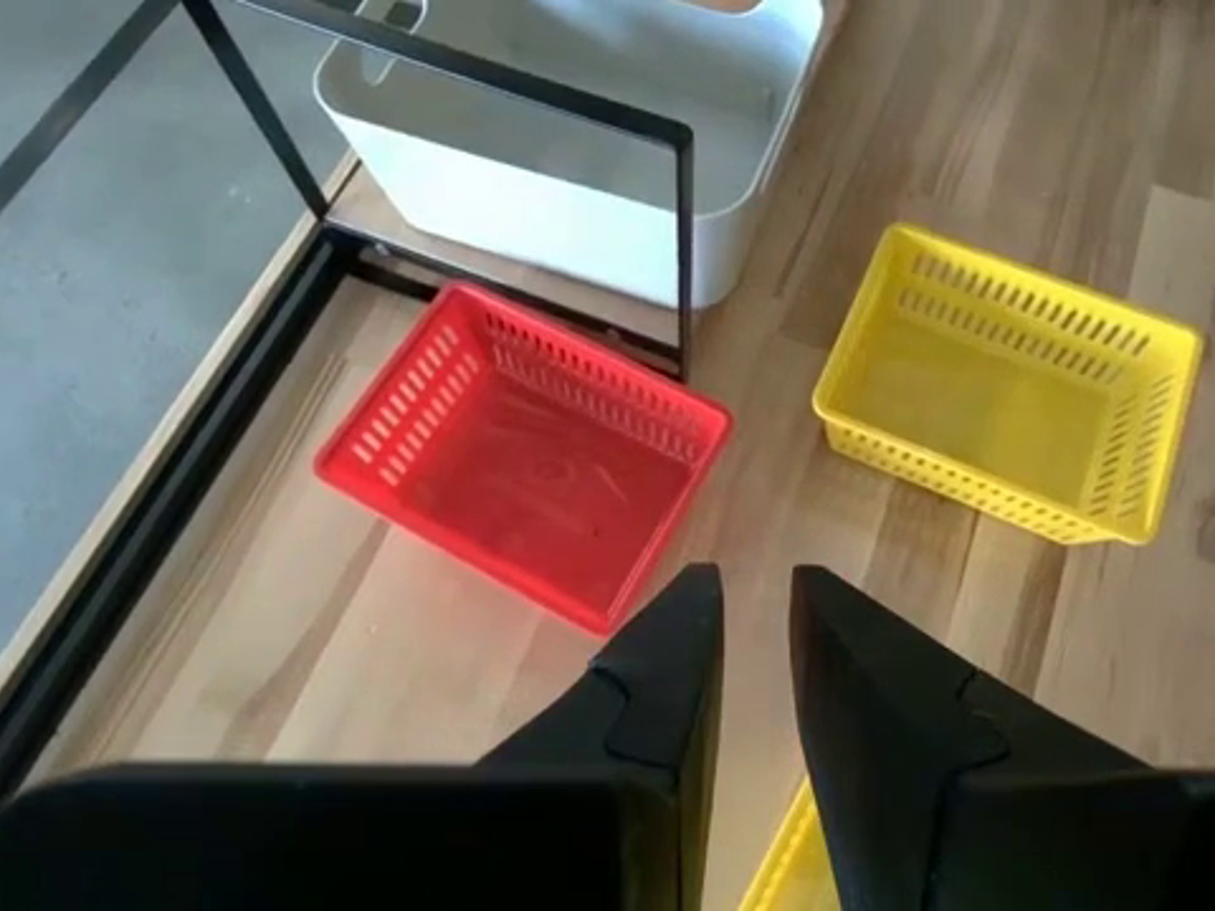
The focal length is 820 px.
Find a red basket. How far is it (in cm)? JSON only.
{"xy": [522, 446], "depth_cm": 41.4}
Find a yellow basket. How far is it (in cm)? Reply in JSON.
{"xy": [1006, 383], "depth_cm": 42.6}
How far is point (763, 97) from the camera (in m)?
0.416
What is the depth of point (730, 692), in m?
0.372
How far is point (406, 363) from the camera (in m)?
0.377
